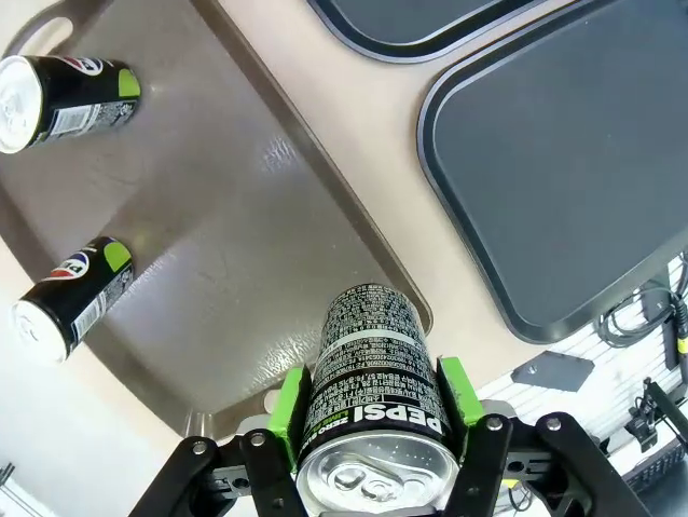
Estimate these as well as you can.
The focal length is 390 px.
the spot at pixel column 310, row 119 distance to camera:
265mm.
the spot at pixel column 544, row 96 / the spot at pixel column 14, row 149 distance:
349mm.
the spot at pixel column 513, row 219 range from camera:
296mm.
